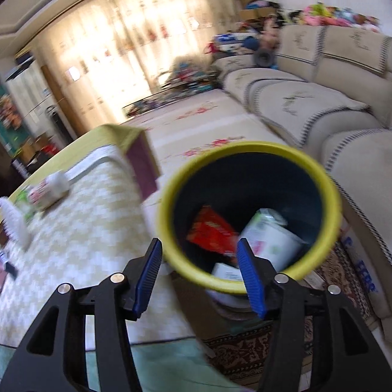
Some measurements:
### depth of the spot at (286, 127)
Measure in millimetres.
846 millimetres.

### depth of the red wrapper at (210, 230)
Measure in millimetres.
307 millimetres.

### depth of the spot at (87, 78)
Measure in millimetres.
1896 millimetres.

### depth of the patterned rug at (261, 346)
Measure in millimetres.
518 millimetres.

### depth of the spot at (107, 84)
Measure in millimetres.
2080 millimetres.

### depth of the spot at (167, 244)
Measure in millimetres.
201 millimetres.

